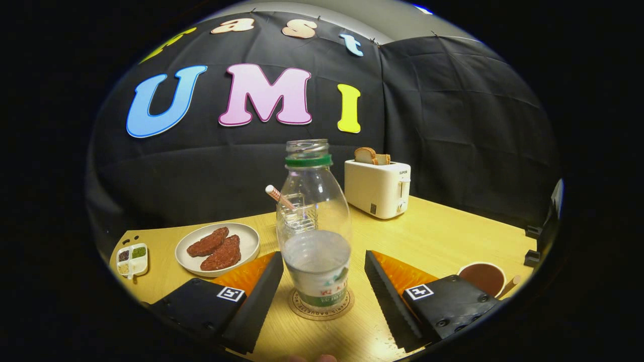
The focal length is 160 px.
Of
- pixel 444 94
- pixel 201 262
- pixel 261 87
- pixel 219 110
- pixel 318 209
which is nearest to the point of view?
pixel 318 209

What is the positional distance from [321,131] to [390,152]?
0.541 m

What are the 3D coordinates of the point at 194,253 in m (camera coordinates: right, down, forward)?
(-0.255, 0.145, 0.216)

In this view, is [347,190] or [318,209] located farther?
[347,190]

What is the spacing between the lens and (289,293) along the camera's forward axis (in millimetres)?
175

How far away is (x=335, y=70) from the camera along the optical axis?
0.614m

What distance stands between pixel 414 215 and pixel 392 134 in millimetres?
714

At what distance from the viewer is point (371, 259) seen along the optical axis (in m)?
0.121

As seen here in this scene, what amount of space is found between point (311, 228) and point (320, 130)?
0.601 meters

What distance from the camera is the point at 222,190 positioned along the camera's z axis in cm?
43.1

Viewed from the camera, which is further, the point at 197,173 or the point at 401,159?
the point at 401,159

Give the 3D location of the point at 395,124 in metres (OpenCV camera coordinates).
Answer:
(0.439, -0.460, 0.919)

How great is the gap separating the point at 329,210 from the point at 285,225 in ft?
0.107

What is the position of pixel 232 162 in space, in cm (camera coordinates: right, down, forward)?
(-28.5, -8.9, 43.7)

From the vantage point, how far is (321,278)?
0.110m

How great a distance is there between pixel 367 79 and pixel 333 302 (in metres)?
1.130

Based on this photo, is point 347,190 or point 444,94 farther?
point 444,94

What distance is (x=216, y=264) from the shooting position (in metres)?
0.200

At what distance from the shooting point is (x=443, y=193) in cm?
79.9

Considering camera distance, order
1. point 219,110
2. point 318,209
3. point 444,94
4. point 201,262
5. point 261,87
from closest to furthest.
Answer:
1. point 318,209
2. point 201,262
3. point 219,110
4. point 261,87
5. point 444,94

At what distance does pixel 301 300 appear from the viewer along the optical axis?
15.3 centimetres

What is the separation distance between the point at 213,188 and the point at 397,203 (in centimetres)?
53.4

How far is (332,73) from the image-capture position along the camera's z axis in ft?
1.981
